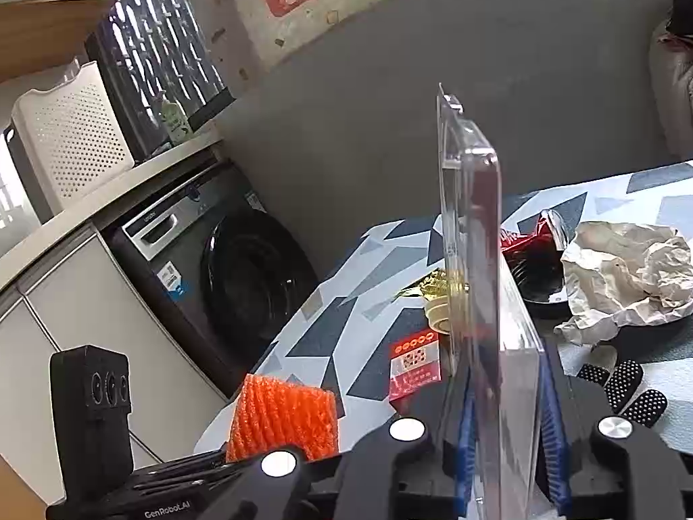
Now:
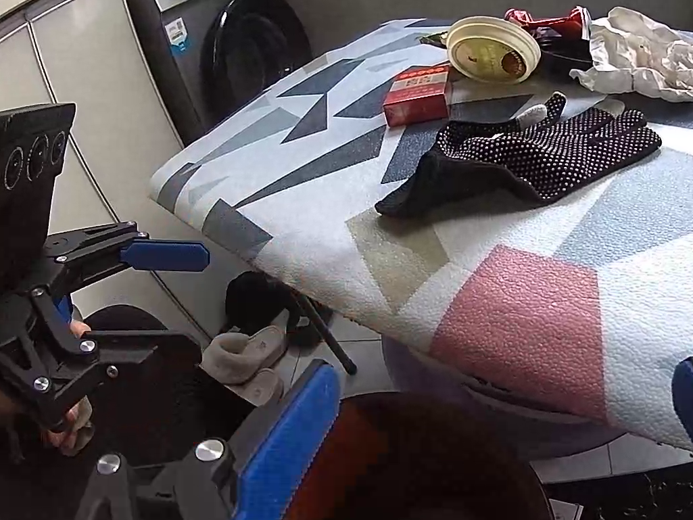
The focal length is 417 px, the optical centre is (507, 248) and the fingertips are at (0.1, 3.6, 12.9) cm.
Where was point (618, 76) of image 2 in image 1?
[603, 327]
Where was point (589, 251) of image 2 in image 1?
out of view
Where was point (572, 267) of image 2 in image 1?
out of view
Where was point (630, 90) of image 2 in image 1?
[618, 332]
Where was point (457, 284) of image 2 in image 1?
out of view
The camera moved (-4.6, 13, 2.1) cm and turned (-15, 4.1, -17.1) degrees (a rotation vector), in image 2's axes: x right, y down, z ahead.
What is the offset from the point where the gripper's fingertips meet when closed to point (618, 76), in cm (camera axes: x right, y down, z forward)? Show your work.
In image 1: (603, 327)
Lens distortion: too large to triangulate
Estimated depth: about 30.3 cm
Right of the camera: about 8.8 cm
Down from the camera: about -13.6 cm
Offset = (right, down, depth) - fingertips = (8.8, -13.6, 30.3) - (0.1, 3.6, 12.9) = (8.7, -17.2, 17.4) cm
Is that point where the fingertips would close? no
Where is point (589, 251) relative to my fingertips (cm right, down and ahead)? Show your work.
In image 1: out of view, so can't triangulate
Estimated depth: about 20.7 cm
Right of the camera = (x - centre x) * depth / focal length = (589 - 507) * 20.7 / 417 = 4.1 cm
Down from the camera = (y - centre y) * depth / focal length = (251 - 248) * 20.7 / 417 = 0.1 cm
Offset = (right, down, depth) - fingertips = (4.1, 0.1, 20.7) - (0.1, 3.6, 12.9) = (4.0, -3.5, 7.8) cm
Is that point where the fingertips would close? no
